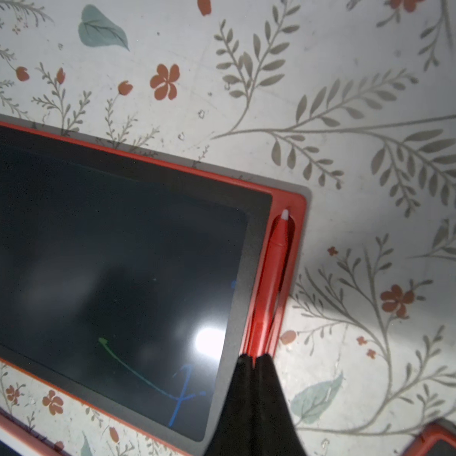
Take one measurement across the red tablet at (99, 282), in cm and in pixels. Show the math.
Physical size ≈ 14.2 cm
Endpoints: (72, 396), (131, 154)
Size in the image = √((131 − 72)² + (396 − 154)²) = 249 px
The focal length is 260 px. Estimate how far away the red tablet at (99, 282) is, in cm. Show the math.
Distance from the camera = focal length × physical size ÷ size in the image = 260 × 14.2 ÷ 249 = 14.8 cm
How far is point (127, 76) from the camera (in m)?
0.130
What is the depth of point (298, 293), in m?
0.120
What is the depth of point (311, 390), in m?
0.123
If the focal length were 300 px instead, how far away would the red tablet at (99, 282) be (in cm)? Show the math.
Distance from the camera = focal length × physical size ÷ size in the image = 300 × 14.2 ÷ 249 = 17.1 cm
